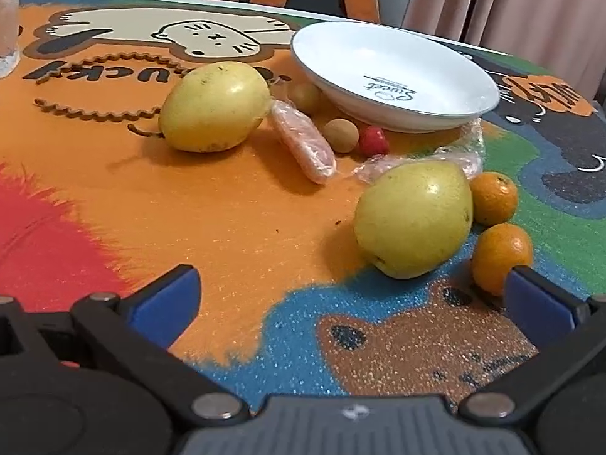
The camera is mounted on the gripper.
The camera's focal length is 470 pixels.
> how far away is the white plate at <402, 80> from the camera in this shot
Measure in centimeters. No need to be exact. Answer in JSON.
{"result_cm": 49}
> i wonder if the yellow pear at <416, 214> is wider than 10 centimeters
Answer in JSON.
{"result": false}
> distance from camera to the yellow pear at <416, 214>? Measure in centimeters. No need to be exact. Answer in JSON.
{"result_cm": 24}
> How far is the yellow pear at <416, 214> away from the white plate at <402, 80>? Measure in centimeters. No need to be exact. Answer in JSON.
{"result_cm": 27}
